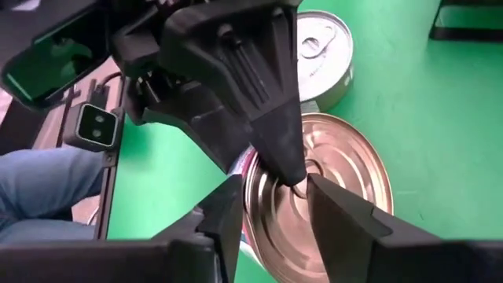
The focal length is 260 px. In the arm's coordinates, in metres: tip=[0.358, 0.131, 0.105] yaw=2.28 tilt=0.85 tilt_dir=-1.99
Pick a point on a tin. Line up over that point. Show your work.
Tin: pixel (324, 34)
Where the gripper would land: (284, 189)
Gap right in the image ≈ 0.022 m
Gap up in the image ≈ 0.136 m
Image right, in the arm's axes = (cos(yaw), sin(yaw)) = (cos(2.28), sin(2.28)) = (-0.651, 0.759)
Image up, in the arm's axes = (-sin(yaw), cos(yaw)) = (-0.759, -0.651)
Move = gap right × image right + gap up × image up = 0.022 × (-0.651, 0.759) + 0.136 × (-0.759, -0.651) = (-0.118, -0.072) m
Target = tip + move = (0.358, 0.131) + (-0.118, -0.072) = (0.240, 0.059) m
Length of the move = √((-0.118)² + (-0.072)²) = 0.138 m
Lined up before the move (within 0.02 m)? 0.138 ≥ 0.02, so no
